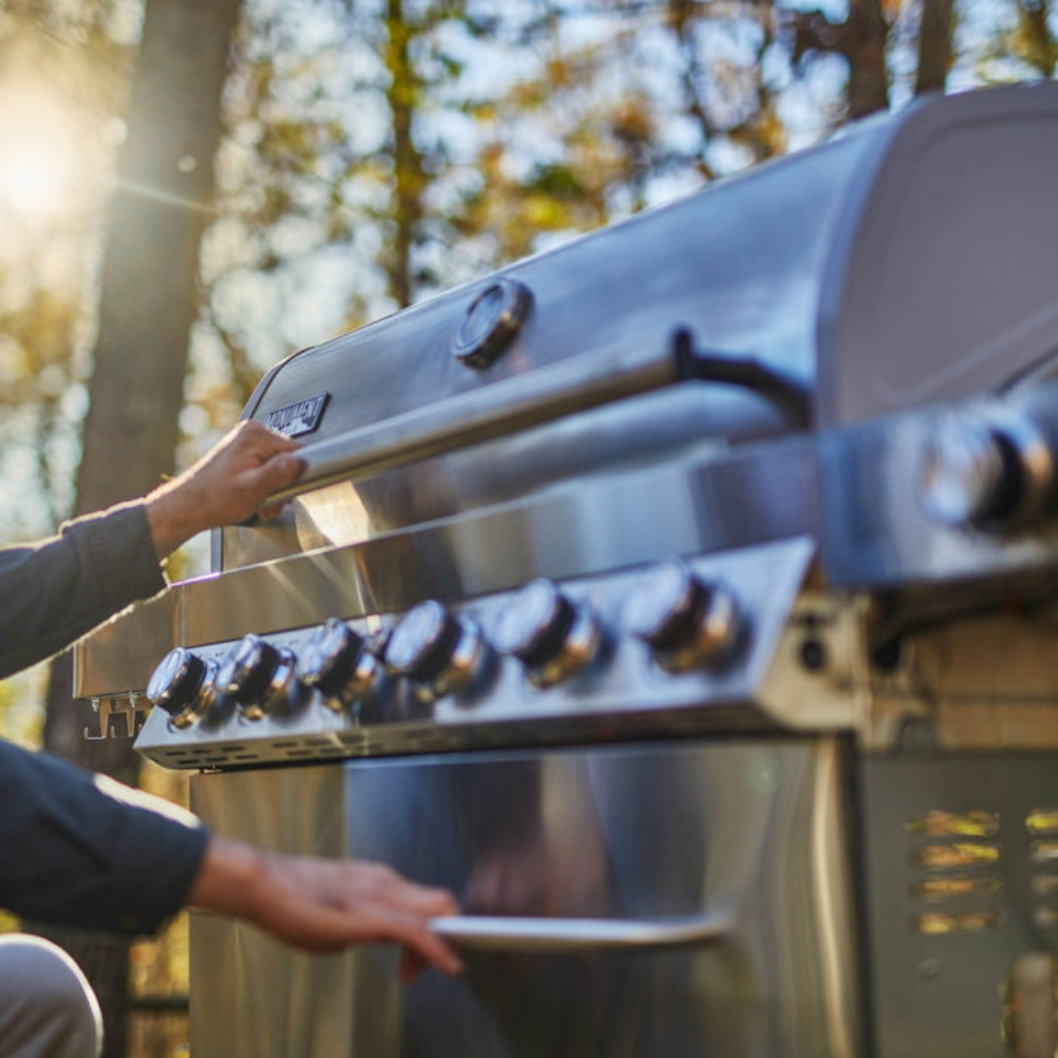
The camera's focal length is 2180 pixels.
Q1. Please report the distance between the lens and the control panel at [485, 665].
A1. About 1.744 m

